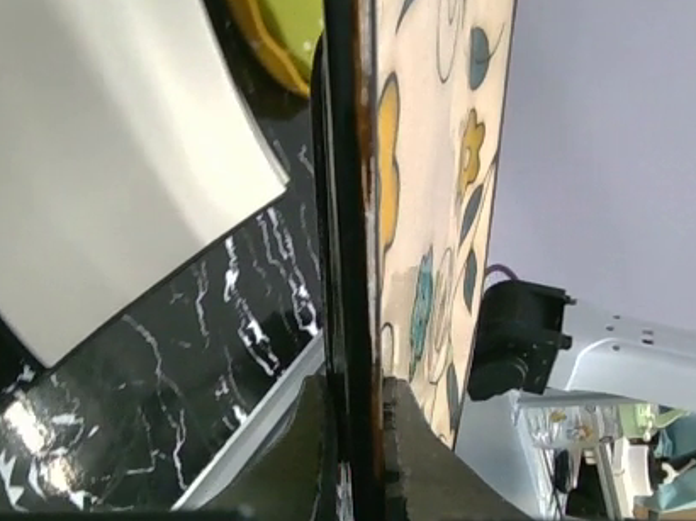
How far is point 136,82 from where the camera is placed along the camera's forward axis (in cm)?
32.3

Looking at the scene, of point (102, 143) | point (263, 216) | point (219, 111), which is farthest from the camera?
point (263, 216)

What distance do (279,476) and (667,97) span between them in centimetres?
74.4

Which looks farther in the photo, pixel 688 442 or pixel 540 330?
pixel 688 442

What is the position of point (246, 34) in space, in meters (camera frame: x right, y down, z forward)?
(-0.067, -0.151, 0.456)

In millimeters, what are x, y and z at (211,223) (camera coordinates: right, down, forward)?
(-73, -20, 362)

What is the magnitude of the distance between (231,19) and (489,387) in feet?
1.087

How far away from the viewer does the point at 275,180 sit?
418 mm

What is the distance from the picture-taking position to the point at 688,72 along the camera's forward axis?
689mm

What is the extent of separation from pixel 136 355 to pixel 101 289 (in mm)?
73

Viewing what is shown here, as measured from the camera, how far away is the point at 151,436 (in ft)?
1.124

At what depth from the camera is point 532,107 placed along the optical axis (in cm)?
76.7

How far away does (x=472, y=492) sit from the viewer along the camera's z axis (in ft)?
0.267

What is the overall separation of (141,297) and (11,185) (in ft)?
0.249

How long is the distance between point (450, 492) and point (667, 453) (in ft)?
5.136

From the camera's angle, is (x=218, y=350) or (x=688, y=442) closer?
(x=218, y=350)

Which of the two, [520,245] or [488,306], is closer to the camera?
[488,306]

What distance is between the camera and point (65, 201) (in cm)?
27.4

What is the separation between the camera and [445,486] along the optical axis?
84 mm

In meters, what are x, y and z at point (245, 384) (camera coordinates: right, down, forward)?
(-0.064, 0.078, 0.414)

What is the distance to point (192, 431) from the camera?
36.8cm

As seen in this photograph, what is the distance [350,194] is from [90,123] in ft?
0.790

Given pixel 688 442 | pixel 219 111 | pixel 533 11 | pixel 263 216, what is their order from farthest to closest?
pixel 688 442
pixel 533 11
pixel 263 216
pixel 219 111
